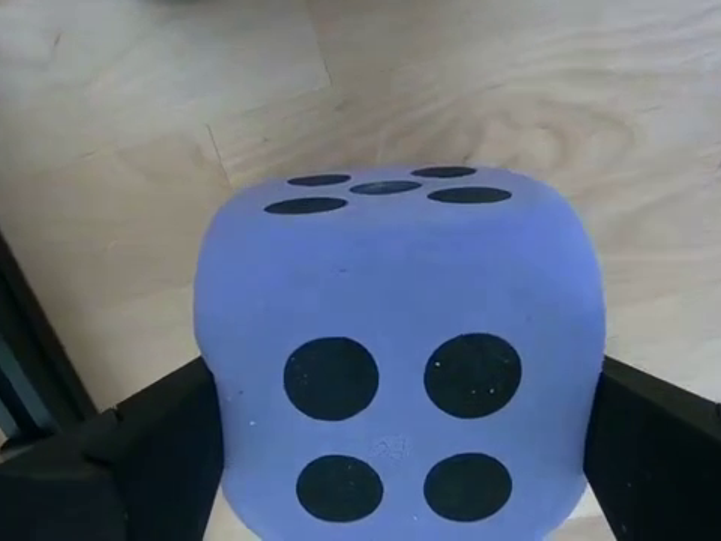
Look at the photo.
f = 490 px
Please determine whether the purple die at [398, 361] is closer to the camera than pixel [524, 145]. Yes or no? Yes.
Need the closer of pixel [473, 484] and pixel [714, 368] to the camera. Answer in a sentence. It looks like pixel [473, 484] is nearer.
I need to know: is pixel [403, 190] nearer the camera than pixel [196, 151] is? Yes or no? Yes.
